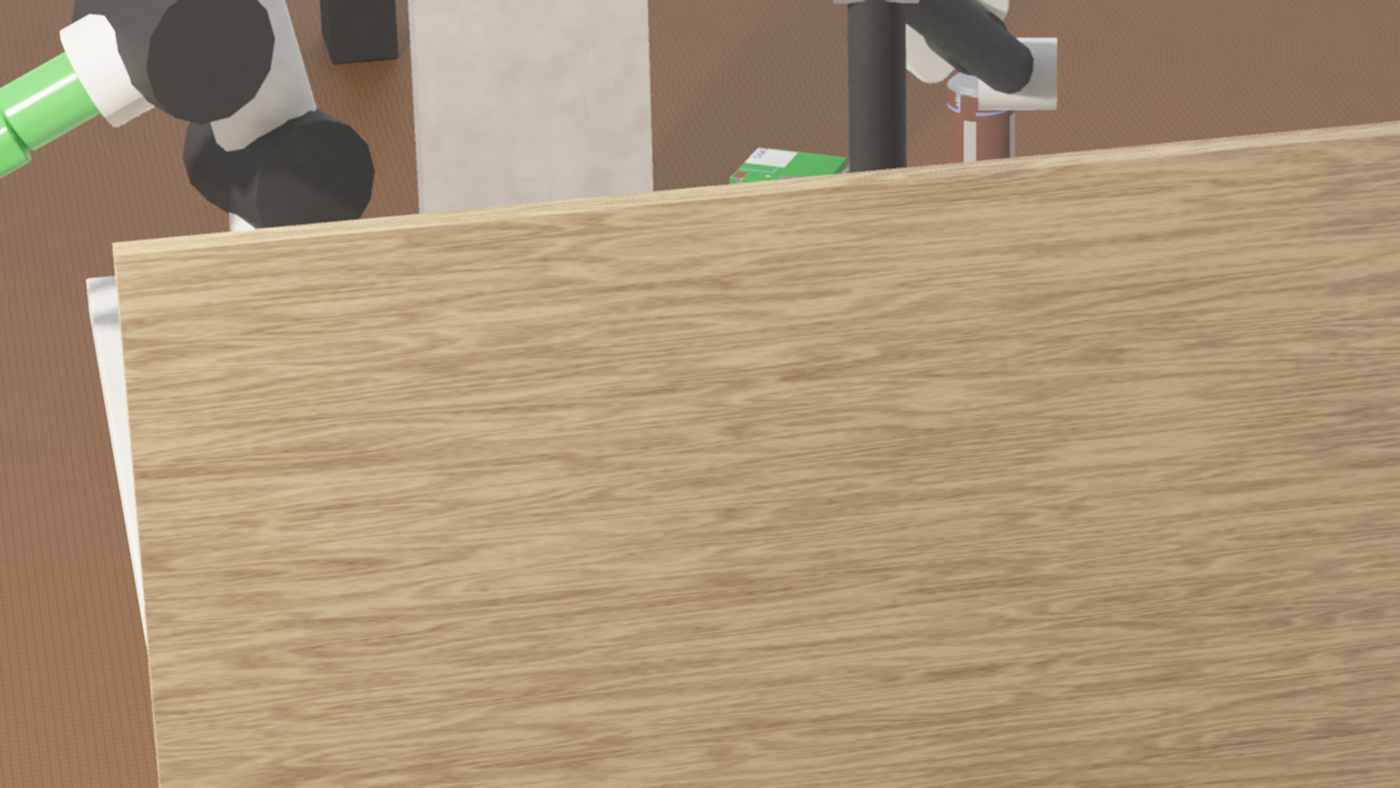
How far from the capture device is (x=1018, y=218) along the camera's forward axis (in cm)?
267.3

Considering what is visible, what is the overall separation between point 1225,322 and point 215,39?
81.6 centimetres

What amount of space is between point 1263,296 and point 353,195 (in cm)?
89.7

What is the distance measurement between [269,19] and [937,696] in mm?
746

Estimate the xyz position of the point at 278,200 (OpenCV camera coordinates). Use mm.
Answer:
(-319, -146, 3336)

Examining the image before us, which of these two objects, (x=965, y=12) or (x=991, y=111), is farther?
(x=991, y=111)

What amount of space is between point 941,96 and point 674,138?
1.349 feet

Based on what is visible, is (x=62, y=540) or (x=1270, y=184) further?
(x=62, y=540)

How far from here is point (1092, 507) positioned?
2766mm

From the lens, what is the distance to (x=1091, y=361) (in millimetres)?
2723

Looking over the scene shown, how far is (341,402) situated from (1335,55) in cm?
405.6

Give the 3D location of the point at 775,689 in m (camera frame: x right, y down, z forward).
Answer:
(0.048, 0.186, 2.776)

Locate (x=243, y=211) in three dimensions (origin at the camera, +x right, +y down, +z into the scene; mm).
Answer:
(-347, -139, 3354)

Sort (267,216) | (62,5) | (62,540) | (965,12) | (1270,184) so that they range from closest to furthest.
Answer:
(1270,184)
(965,12)
(267,216)
(62,540)
(62,5)

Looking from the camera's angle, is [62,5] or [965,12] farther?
[62,5]

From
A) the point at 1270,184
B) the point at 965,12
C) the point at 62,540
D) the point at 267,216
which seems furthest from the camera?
the point at 62,540

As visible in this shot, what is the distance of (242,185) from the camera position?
3339 millimetres

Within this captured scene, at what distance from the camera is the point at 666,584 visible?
2.731 m

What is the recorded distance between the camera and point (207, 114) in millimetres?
3163

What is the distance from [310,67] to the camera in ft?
21.474

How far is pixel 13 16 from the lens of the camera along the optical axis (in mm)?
6776

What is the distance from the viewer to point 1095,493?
276.2 cm

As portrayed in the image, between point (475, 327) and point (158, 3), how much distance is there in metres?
0.598
